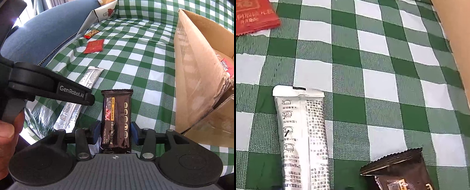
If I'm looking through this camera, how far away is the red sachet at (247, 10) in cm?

24 cm.

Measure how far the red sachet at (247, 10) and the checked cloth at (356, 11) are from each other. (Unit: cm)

13 cm.

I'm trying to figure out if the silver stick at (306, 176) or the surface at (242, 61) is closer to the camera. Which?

The silver stick at (306, 176).

